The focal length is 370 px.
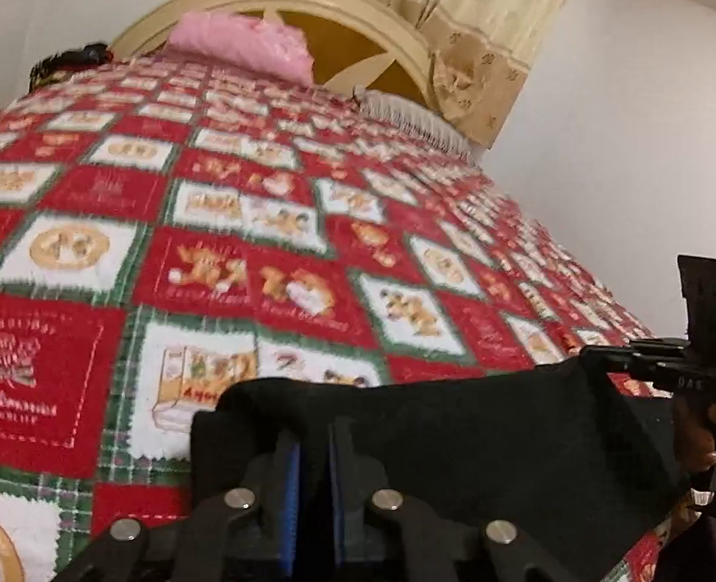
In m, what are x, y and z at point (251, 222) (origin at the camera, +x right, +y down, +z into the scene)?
(-0.087, -0.058, 0.296)

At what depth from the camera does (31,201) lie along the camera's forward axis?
7.42 inches

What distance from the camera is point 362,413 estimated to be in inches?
5.60

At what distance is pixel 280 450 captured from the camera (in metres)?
0.092

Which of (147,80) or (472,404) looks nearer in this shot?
(472,404)

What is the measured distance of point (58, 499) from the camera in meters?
0.082

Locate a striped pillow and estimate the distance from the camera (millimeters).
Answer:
(416, 115), 1572 millimeters

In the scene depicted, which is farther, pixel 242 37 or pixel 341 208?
pixel 242 37

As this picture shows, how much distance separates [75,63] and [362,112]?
1.160m

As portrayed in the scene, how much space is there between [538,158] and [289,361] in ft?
8.406

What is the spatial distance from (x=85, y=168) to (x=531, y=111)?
242.6 centimetres

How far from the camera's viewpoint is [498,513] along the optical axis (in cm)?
14.0

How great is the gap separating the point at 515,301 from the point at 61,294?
46.6cm

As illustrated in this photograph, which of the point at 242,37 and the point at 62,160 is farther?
the point at 242,37

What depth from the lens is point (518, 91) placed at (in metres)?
1.840

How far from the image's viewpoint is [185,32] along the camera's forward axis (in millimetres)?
981

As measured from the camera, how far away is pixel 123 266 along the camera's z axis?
0.189 metres

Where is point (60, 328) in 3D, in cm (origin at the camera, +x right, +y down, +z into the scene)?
(-14.1, 1.4, 13.5)

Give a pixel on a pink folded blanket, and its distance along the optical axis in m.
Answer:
(240, 43), 1.075 m
